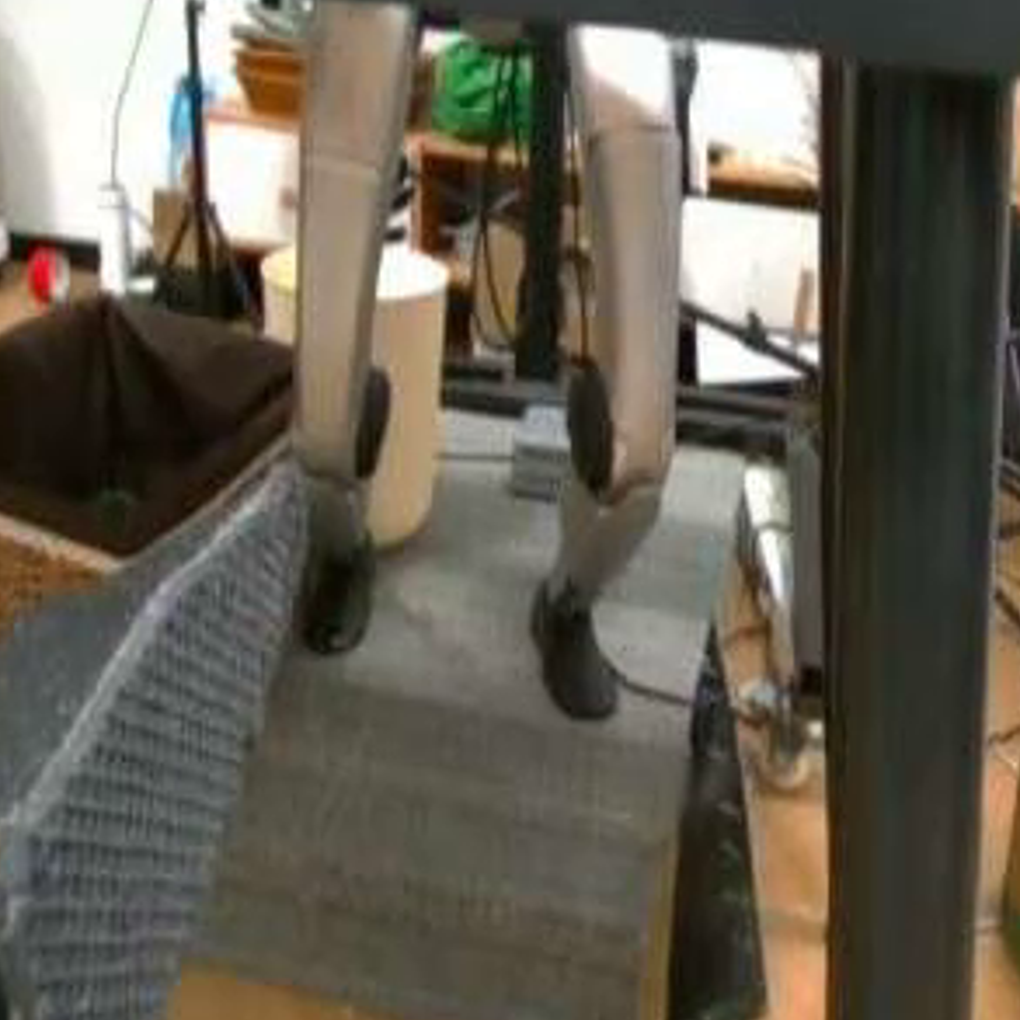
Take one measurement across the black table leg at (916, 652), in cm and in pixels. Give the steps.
Physical span: about 4.7 cm
Edge pixels: (826, 652), (986, 652)
Span in pixels = 986 - 826 = 160 px
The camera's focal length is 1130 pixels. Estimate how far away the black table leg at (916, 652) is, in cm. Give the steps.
Distance from the camera = focal length * physical span / span in pixels = 1130 * 4.7 / 160 = 33.2 cm
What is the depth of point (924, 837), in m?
0.335
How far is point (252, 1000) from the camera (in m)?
1.026
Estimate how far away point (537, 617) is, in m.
1.326
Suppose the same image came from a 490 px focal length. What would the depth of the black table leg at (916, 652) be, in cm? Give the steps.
Distance from the camera = focal length * physical span / span in pixels = 490 * 4.7 / 160 = 14.4 cm
